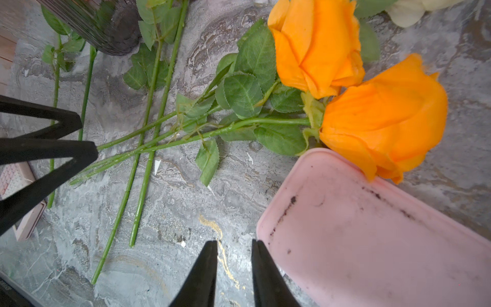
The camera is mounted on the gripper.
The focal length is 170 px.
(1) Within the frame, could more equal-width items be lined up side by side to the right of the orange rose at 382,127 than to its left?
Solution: no
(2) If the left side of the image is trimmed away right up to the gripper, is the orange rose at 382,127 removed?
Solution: no
